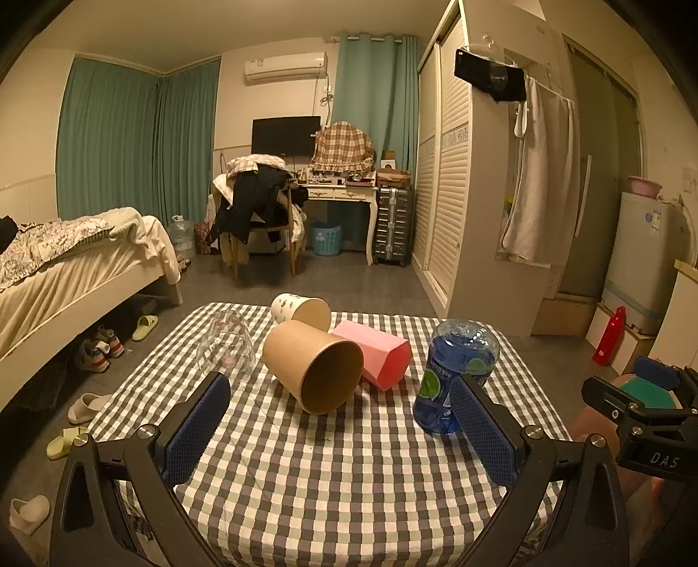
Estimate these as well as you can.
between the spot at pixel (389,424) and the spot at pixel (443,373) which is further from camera The spot at pixel (389,424).
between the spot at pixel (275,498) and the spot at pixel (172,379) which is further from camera The spot at pixel (172,379).
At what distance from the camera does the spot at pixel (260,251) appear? ~2495 millimetres.
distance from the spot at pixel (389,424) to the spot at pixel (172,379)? ~277 millimetres.
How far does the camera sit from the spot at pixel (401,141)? ~2335 millimetres.
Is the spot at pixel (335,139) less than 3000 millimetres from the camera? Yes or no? Yes.
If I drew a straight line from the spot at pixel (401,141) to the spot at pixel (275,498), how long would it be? ~2866 millimetres.
